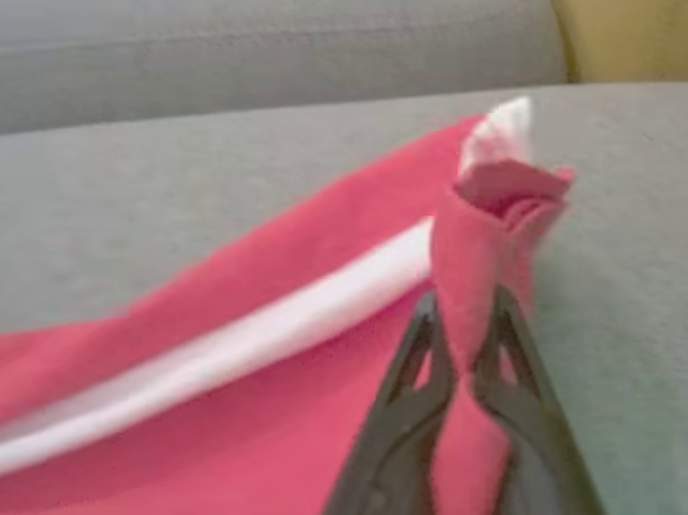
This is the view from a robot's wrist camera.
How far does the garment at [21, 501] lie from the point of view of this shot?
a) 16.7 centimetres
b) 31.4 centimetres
a
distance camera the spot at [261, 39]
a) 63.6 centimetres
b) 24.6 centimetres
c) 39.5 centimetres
c
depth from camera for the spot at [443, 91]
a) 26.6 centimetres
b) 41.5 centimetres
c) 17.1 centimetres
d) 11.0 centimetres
b
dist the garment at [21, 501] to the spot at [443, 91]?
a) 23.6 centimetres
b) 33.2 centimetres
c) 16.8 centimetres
b
